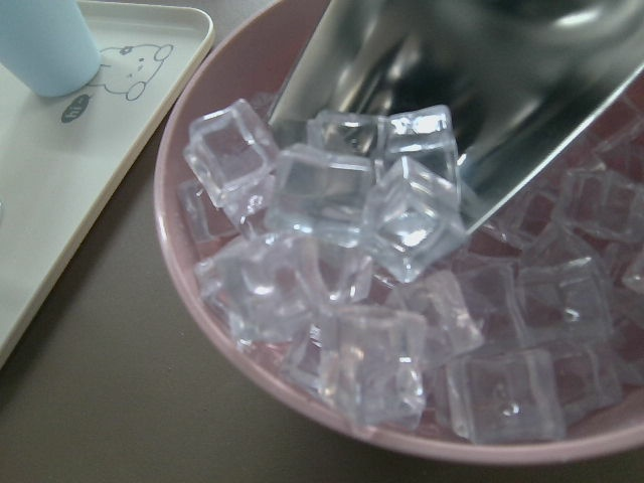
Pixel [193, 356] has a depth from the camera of 23 cm.
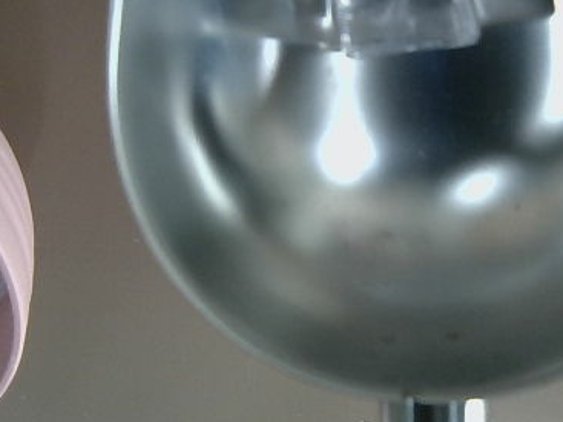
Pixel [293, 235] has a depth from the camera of 15 cm.
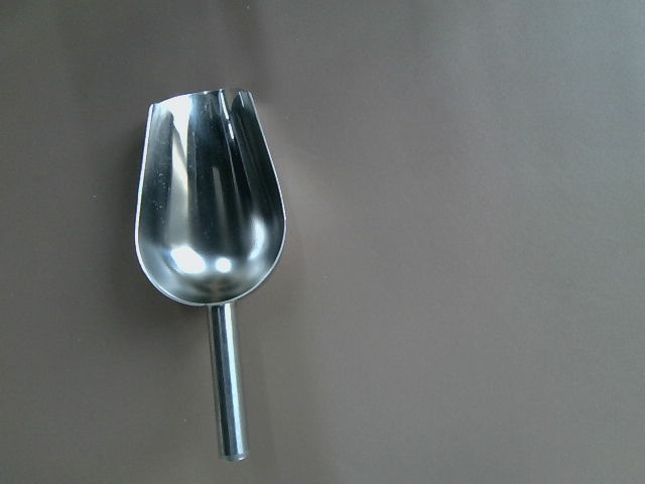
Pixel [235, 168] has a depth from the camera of 31 cm.
